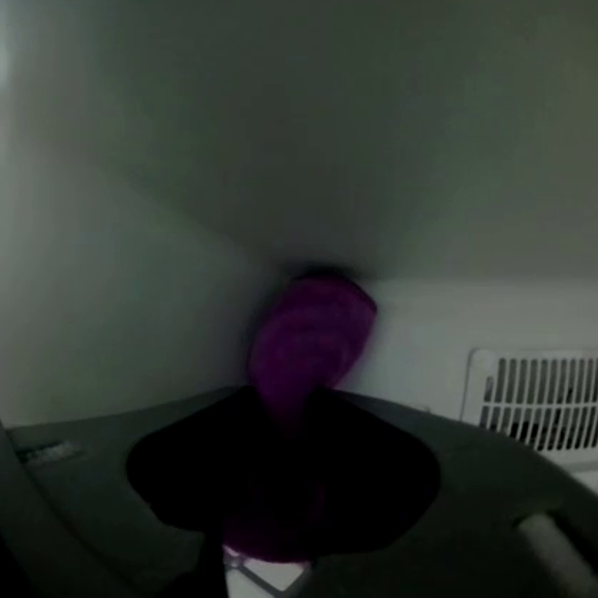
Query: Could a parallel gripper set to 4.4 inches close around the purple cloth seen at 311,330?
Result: Yes
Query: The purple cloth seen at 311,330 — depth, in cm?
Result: 10.9
